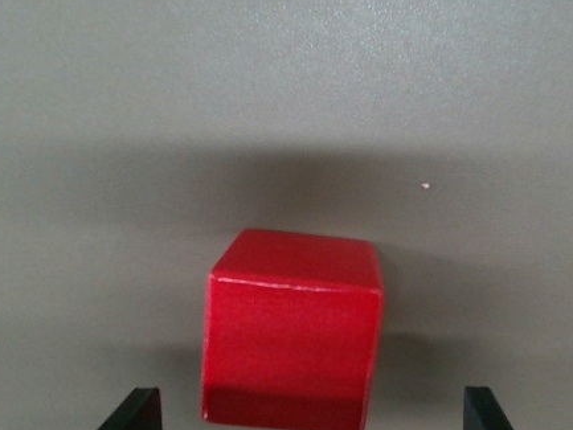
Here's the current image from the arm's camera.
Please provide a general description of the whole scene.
A glossy red block rests on a plain grey surface, with soft shadows falling behind it and to its right. Two dark gripper tips are visible at the lower edge of the view, one on either side of the block. A tiny pale speck lies on the surface towards the upper right.
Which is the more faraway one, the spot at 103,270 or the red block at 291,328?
The spot at 103,270.
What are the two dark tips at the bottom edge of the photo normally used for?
Grasping and holding objects.
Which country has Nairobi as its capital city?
Nairobi is the capital city of Kenya.
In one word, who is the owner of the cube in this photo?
Unknown
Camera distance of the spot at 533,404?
20 centimeters.
